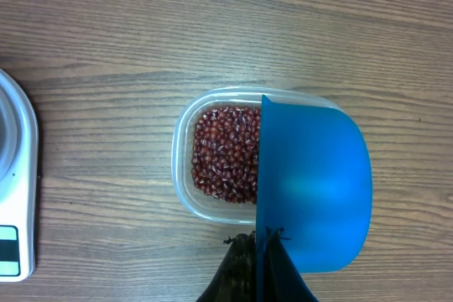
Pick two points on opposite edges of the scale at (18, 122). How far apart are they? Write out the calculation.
True size ≈ 19.4 cm
Edge pixels: (18, 85), (18, 280)
Apparent size = 280 - 85 = 195 px
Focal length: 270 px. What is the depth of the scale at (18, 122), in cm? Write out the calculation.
Distance from the camera = focal length * true size / apparent size = 270 * 19.4 / 195 = 26.9 cm
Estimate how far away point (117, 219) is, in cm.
29.4
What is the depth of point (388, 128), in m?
0.33
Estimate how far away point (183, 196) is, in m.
0.23
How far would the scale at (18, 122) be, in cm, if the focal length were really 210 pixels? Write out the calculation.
Distance from the camera = focal length * true size / apparent size = 210 * 19.4 / 195 = 20.9 cm
